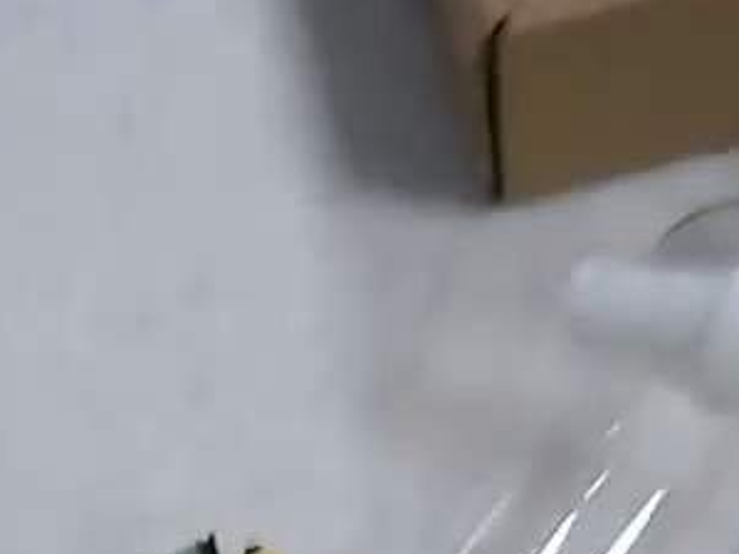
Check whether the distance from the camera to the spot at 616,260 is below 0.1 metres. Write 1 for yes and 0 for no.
0
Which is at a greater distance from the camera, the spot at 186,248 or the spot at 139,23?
the spot at 139,23
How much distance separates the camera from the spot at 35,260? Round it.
around 0.25 metres
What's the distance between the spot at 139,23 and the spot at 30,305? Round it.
around 0.08 metres
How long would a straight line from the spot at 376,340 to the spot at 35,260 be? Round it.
around 0.08 metres
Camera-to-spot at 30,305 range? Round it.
around 0.24 metres
